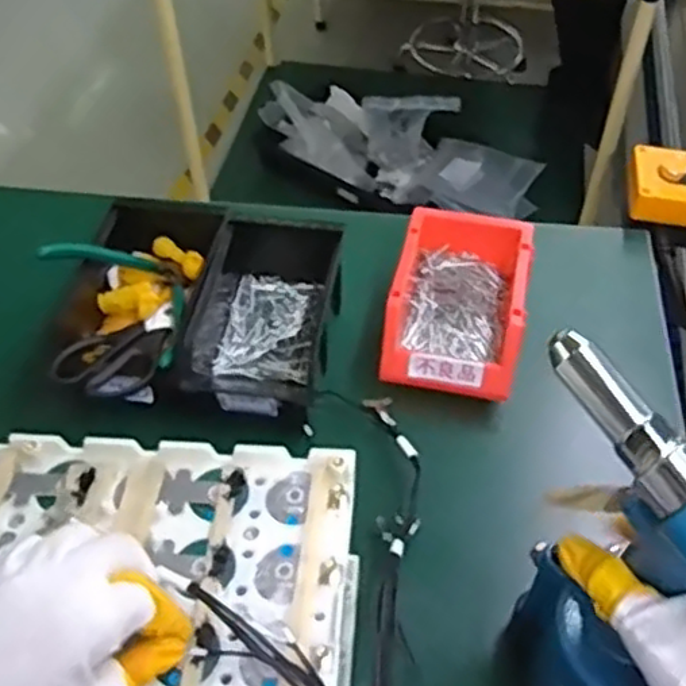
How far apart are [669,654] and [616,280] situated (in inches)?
19.92

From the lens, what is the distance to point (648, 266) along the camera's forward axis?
30.95 inches

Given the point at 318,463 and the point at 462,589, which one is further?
the point at 462,589

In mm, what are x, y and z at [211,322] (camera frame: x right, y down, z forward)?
(-117, -20, 731)

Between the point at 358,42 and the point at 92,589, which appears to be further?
the point at 358,42

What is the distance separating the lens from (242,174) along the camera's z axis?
6.458 feet

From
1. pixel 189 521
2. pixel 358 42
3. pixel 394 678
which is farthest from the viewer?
pixel 358 42

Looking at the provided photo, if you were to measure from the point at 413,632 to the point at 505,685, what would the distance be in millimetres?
72

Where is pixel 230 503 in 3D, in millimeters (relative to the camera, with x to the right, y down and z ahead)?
(-62, 88, 458)

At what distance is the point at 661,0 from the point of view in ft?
4.106

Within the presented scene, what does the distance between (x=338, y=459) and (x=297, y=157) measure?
4.861ft

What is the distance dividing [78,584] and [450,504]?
348 millimetres

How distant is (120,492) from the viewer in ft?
1.539

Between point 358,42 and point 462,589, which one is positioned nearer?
point 462,589

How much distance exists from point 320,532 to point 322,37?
257.6cm

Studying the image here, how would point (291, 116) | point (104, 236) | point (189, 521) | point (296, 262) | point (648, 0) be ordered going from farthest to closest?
point (291, 116)
point (648, 0)
point (296, 262)
point (104, 236)
point (189, 521)

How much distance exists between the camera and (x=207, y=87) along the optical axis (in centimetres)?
259.2

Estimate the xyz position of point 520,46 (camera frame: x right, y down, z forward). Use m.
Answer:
(0.547, -0.914, 2.419)

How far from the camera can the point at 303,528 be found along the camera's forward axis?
17.72 inches

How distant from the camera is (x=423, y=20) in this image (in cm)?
261.0

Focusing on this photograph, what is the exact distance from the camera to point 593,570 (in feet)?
1.279

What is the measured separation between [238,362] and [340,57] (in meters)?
2.327

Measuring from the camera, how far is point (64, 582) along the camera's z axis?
347 millimetres
